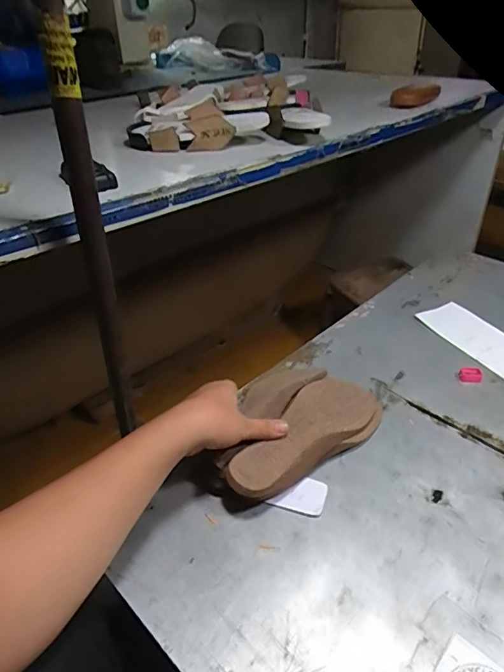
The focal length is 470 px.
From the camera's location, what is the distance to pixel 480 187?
1486 millimetres

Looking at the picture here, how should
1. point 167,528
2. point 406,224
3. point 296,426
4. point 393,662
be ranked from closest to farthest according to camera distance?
point 393,662 < point 167,528 < point 296,426 < point 406,224

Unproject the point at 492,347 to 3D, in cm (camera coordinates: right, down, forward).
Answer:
(40.8, 1.9, 79.5)

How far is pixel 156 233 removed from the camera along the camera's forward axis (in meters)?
1.152

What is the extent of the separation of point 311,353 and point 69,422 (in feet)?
2.431

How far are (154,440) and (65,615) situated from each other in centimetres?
16.2

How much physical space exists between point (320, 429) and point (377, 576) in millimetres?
180

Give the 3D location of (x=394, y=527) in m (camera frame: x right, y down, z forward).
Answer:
(0.165, 0.222, 0.542)

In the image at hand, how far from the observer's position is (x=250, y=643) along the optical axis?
0.445 metres

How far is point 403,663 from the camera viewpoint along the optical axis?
1.404 ft

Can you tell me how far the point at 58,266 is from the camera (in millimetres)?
744

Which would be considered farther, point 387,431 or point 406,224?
point 406,224

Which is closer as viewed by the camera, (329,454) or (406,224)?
(329,454)

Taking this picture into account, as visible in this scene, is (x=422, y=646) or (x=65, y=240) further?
(x=65, y=240)

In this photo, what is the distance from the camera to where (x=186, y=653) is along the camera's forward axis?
0.437 meters

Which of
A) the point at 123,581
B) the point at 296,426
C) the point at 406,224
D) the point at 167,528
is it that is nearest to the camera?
the point at 123,581

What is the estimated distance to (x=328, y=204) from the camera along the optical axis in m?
1.763

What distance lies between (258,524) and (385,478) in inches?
6.89

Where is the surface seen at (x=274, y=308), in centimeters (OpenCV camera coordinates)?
(8.2, -9.8, 169.4)

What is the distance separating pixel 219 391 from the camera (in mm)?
557

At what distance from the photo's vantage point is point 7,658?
1.090ft

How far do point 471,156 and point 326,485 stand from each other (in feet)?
4.253

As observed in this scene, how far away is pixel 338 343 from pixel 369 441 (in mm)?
231
